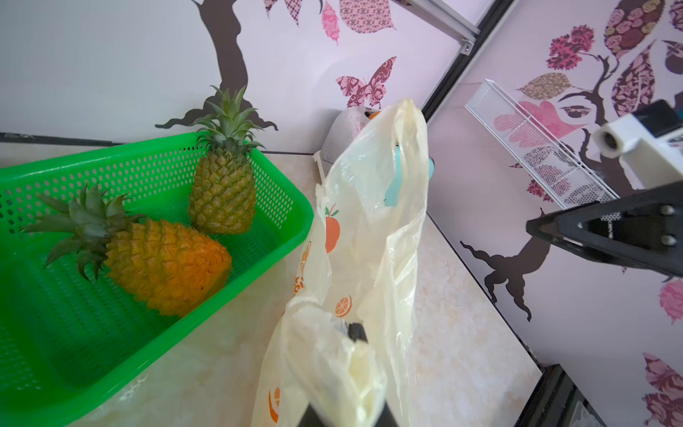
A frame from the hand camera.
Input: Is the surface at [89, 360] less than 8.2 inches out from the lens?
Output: No
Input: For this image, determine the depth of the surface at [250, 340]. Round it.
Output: Approx. 14 inches
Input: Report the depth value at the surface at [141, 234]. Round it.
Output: Approx. 11 inches
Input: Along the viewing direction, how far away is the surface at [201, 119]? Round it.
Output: Approx. 16 inches
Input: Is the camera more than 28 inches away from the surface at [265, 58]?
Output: No
